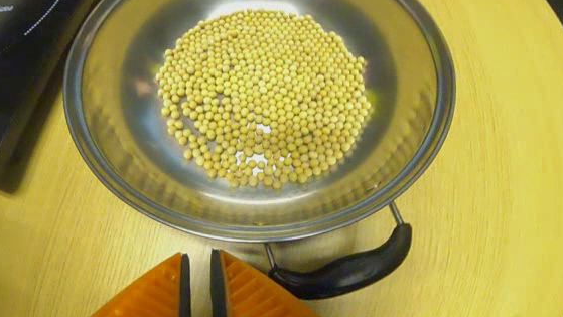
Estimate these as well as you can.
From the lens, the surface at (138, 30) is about 0.225 m away.
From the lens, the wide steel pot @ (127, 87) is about 0.217 m away.
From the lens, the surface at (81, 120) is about 0.167 m away.
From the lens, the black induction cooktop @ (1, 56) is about 0.204 m away.
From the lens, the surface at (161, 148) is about 0.217 m away.
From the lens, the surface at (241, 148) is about 0.231 m away.
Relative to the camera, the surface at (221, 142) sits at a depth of 0.231 m.
